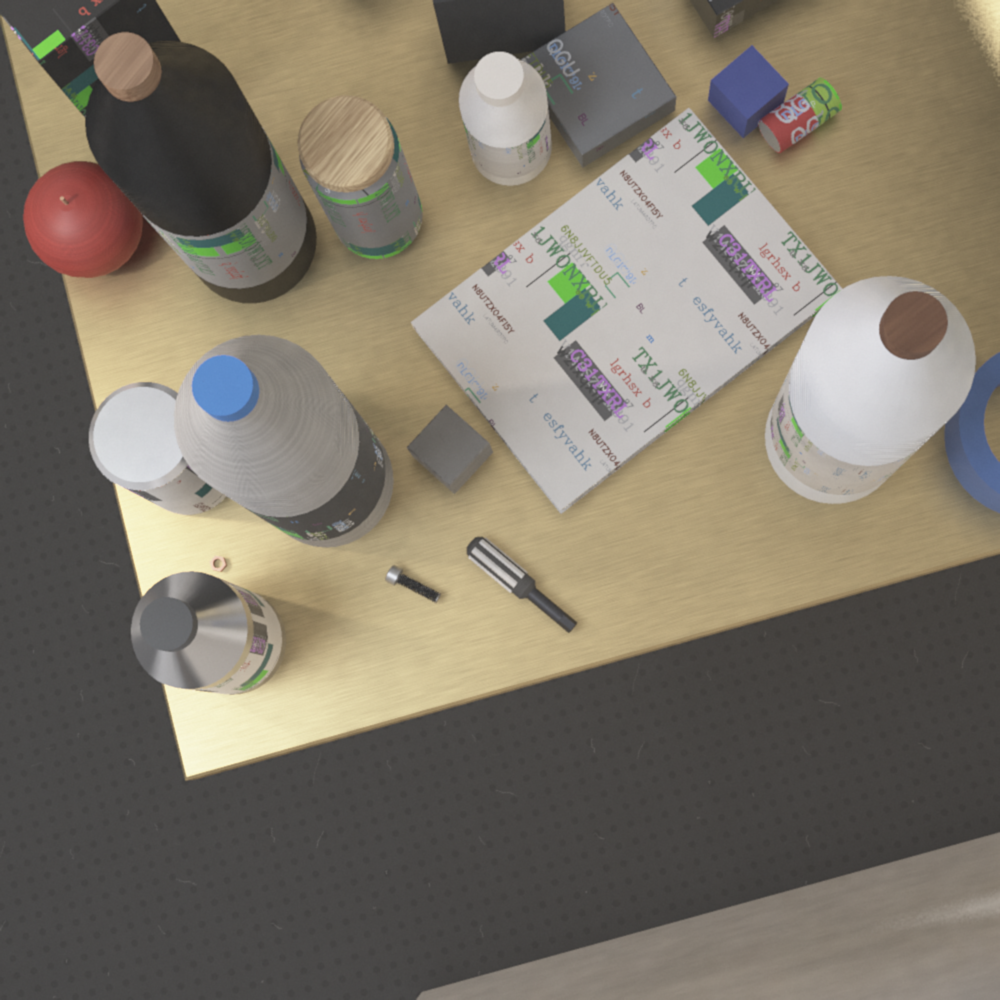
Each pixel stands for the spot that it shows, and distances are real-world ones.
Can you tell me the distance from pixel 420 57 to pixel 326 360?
220 mm

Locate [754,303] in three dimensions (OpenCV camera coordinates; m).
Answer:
(0.166, -0.128, 1.120)

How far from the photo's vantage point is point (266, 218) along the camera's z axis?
103.3cm

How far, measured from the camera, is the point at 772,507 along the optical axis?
1118mm

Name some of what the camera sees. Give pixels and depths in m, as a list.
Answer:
- bottle (207, 635): 0.981 m
- can (147, 449): 1.025 m

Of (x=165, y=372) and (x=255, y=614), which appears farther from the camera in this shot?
(x=165, y=372)

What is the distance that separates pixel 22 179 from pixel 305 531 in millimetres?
1233

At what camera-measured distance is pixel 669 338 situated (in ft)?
3.675

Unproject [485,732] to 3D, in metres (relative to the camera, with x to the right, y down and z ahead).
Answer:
(-0.017, 0.268, 1.980)

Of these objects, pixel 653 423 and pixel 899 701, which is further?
pixel 899 701

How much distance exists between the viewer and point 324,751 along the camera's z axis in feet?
6.525

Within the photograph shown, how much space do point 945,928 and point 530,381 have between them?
590 millimetres

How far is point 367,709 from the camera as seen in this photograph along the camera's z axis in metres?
1.116

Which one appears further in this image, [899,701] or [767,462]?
[899,701]

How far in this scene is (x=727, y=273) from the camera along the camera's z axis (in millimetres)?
1124

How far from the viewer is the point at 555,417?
111.8cm

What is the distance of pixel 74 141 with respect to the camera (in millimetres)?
1184

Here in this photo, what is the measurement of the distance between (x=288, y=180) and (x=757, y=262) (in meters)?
0.308
